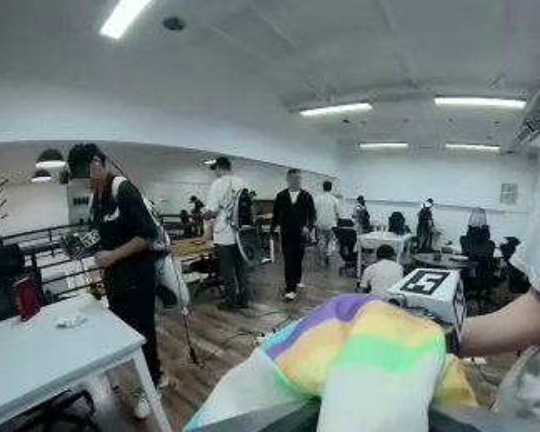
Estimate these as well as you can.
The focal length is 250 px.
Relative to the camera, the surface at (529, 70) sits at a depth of 2.31 m.
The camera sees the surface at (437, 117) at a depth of 4.62 m.
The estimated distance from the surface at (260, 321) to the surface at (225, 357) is 0.70 m.
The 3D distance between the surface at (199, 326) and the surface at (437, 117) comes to 5.80 m.
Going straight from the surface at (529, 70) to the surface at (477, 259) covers 3.07 m.
